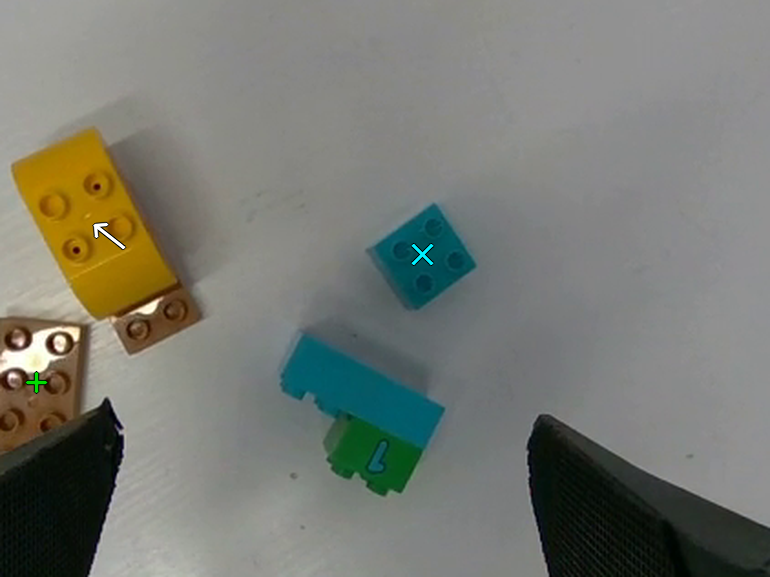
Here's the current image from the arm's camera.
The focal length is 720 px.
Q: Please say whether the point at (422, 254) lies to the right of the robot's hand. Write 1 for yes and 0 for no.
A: 1
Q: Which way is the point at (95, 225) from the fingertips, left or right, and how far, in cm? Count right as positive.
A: -8.1
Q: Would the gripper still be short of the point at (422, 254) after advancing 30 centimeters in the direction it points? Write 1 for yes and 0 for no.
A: 0
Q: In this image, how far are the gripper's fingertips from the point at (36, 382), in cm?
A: 17.3
